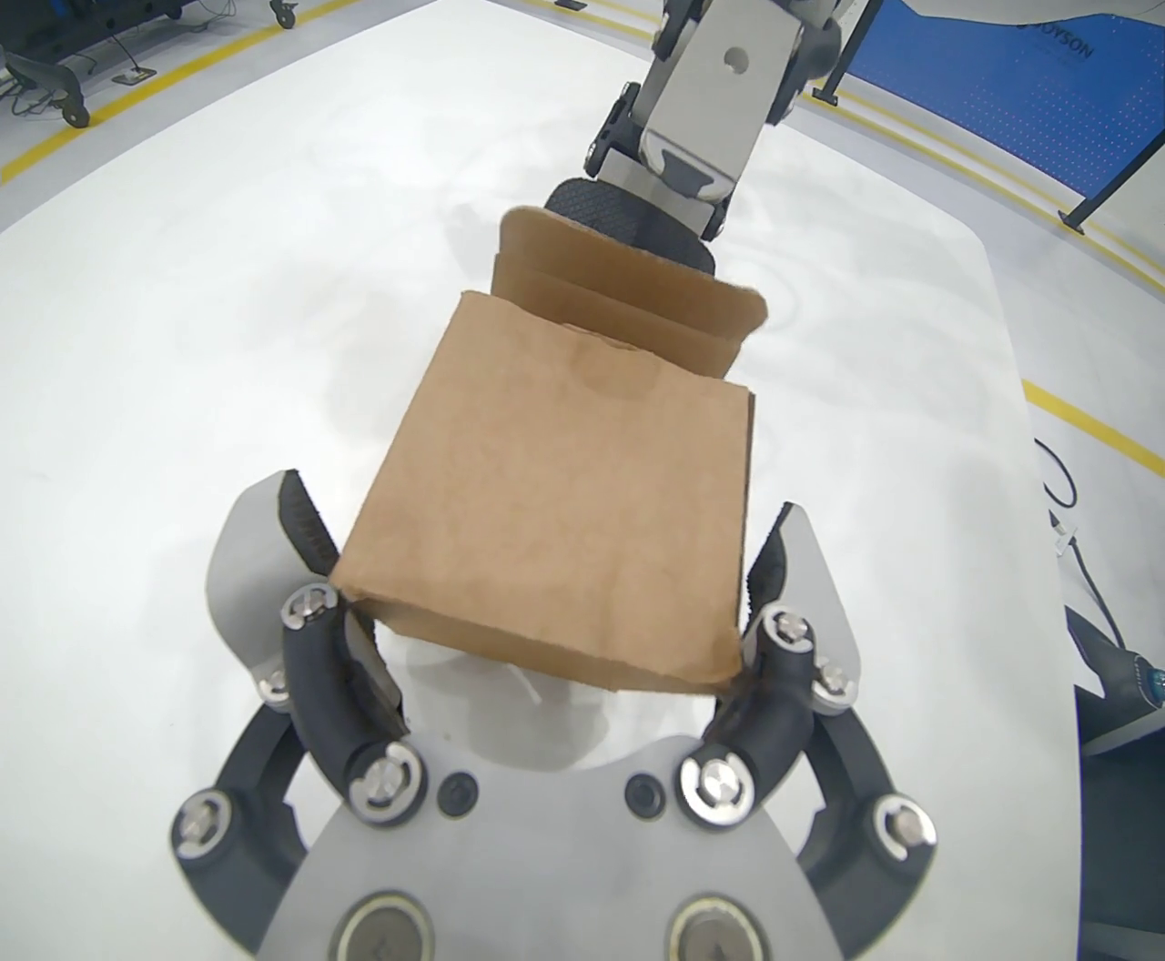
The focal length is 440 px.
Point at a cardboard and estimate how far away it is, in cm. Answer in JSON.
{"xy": [552, 515], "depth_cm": 9.1}
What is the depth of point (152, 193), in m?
0.217
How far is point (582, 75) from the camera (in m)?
0.368
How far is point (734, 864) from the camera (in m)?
0.051
